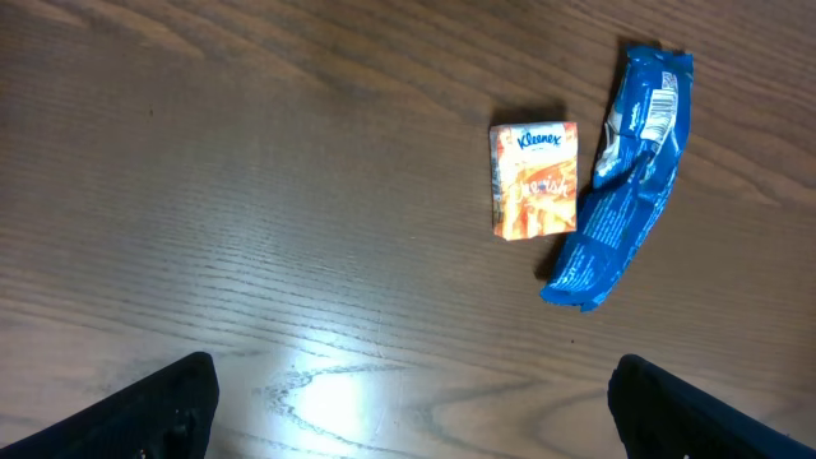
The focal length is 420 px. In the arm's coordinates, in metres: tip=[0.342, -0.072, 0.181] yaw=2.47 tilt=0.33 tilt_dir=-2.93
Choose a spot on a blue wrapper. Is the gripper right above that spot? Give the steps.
Blue wrapper: pixel (650, 115)
Spot straight below the gripper: (347, 225)
Error right in the image ≈ 0.197 m
Error up in the image ≈ 0.075 m
Image right, in the arm's axes = (cos(yaw), sin(yaw)) = (cos(2.47), sin(2.47)) = (-0.783, 0.622)
Image up, in the arm's axes = (-sin(yaw), cos(yaw)) = (-0.622, -0.783)
Move = error right × image right + error up × image up = 0.197 × (-0.783, 0.622) + 0.075 × (-0.622, -0.783) = (-0.201, 0.064) m
New position = tip + move = (0.342, -0.072) + (-0.201, 0.064) = (0.141, -0.008) m
Length of the move = √((-0.201)² + 0.064²) = 0.211 m
Lined up (within 0.02 m)? 0.211 ≥ 0.02, so no
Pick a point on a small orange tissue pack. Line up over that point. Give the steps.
Small orange tissue pack: pixel (533, 148)
Spot straight below the gripper: (347, 225)
Error right in the image ≈ 0.114 m
Error up in the image ≈ 0.052 m
Image right, in the arm's axes = (cos(yaw), sin(yaw)) = (cos(2.47), sin(2.47)) = (-0.783, 0.622)
Image up, in the arm's axes = (-sin(yaw), cos(yaw)) = (-0.622, -0.783)
Move = error right × image right + error up × image up = 0.114 × (-0.783, 0.622) + 0.052 × (-0.622, -0.783) = (-0.122, 0.030) m
New position = tip + move = (0.342, -0.072) + (-0.122, 0.030) = (0.220, -0.042) m
Length of the move = √((-0.122)² + 0.030²) = 0.126 m
Lined up already (within 0.02 m)? 0.126 ≥ 0.02, so no
